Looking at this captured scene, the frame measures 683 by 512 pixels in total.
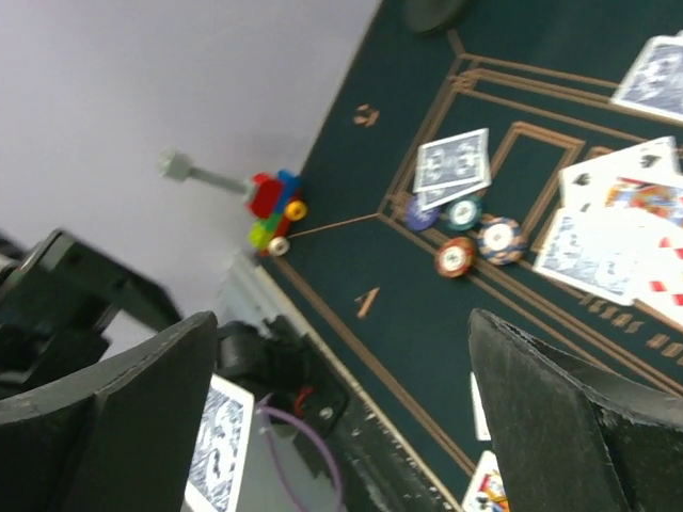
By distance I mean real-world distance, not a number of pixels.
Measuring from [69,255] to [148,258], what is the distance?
537 mm

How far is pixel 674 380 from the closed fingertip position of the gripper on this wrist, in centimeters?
31.7

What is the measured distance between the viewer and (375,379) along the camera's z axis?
1.814 ft

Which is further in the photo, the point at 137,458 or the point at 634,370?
the point at 634,370

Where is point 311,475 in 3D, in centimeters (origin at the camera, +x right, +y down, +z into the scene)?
(-3.9, 28.2, 59.0)

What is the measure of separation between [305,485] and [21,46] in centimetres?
64.9

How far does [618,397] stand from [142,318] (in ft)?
0.911

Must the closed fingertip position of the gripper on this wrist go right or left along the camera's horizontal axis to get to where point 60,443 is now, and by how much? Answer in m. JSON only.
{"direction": "left", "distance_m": 0.041}

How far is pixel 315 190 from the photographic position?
0.727 m

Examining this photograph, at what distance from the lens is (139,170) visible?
698 millimetres

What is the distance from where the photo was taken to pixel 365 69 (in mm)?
697

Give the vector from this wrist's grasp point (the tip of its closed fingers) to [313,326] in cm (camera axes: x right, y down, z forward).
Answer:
(-4.0, 7.3, 51.2)

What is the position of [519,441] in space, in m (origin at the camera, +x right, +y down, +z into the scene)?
(0.041, 0.042, 0.105)

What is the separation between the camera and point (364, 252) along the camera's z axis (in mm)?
613

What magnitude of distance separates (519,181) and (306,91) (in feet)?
1.404

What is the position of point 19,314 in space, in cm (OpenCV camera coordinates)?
(-18.2, 3.3, 26.1)

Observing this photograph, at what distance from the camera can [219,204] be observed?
2.594 ft

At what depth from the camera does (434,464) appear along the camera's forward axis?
0.469 metres

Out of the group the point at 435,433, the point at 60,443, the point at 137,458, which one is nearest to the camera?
the point at 60,443

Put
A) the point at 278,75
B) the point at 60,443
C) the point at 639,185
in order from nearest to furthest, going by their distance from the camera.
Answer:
the point at 60,443 → the point at 639,185 → the point at 278,75

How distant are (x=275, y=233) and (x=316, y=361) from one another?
21.9 cm

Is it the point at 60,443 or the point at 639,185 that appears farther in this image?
the point at 639,185

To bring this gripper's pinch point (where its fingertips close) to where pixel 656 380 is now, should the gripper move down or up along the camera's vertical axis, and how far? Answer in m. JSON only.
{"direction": "down", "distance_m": 0.066}

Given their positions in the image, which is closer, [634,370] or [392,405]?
[634,370]

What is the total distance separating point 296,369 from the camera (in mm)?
616

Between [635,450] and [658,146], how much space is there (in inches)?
15.86

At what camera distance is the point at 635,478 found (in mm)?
62
